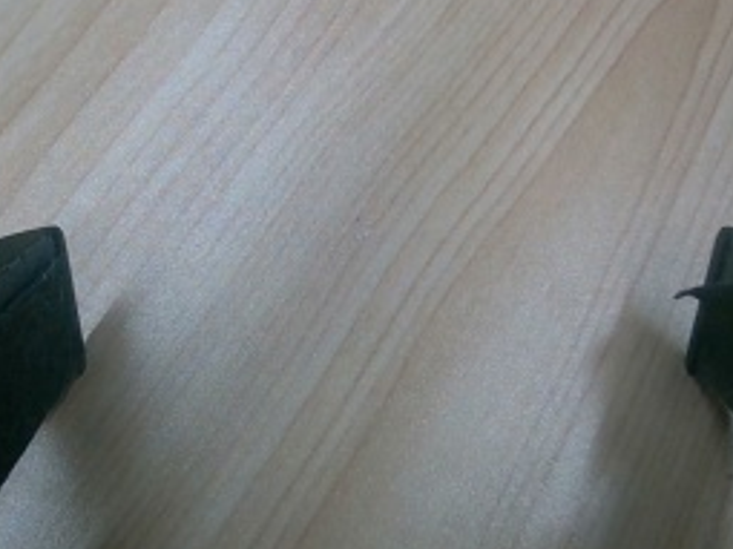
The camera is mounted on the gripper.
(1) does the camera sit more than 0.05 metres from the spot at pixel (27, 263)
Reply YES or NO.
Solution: YES
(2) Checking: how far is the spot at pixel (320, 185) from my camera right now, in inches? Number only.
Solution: 4.2
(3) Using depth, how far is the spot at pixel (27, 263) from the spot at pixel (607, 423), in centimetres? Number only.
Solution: 8.3
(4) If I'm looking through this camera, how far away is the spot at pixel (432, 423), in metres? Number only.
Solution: 0.093
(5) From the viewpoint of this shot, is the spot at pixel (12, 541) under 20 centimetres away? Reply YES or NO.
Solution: YES
